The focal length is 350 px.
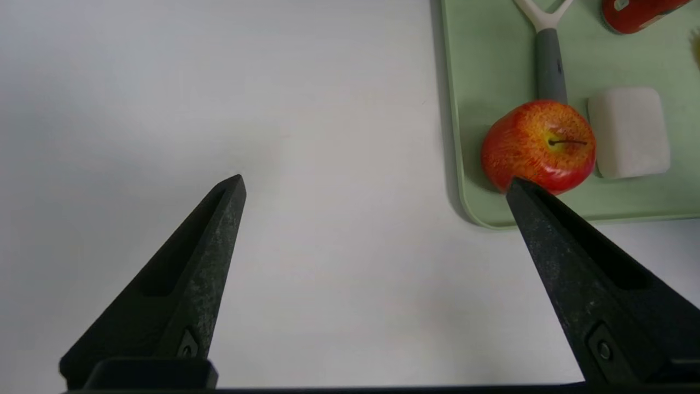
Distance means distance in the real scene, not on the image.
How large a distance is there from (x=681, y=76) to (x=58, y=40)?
58.8cm

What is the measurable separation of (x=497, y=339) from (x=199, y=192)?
10.92 inches

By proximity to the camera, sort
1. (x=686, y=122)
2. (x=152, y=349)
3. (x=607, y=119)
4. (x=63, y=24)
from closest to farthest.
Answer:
(x=152, y=349) < (x=63, y=24) < (x=607, y=119) < (x=686, y=122)

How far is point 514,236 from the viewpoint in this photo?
31.7 centimetres

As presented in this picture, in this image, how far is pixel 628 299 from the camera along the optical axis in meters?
0.076

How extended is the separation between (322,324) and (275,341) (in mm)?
38

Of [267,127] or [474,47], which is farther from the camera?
[474,47]

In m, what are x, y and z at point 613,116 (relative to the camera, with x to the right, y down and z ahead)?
(0.242, -0.076, 0.320)

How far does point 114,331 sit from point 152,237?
0.731ft

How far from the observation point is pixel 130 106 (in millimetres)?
273

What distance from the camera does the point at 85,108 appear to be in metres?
0.267

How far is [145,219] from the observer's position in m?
0.265

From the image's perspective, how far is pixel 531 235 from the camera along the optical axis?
11.2 cm

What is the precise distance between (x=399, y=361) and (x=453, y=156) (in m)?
0.181

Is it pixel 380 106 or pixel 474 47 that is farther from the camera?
pixel 474 47

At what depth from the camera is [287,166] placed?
11.37 inches

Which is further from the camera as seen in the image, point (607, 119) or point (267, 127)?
point (607, 119)

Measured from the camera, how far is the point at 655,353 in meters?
0.066

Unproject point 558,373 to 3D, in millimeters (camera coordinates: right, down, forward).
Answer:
(185, 154, 309)

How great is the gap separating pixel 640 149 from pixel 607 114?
43 millimetres

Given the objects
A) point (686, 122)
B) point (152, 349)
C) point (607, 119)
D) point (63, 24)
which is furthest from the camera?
point (686, 122)

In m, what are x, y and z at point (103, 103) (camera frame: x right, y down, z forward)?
(-0.190, -0.074, 0.269)

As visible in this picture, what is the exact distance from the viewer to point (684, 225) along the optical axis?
1.155 feet
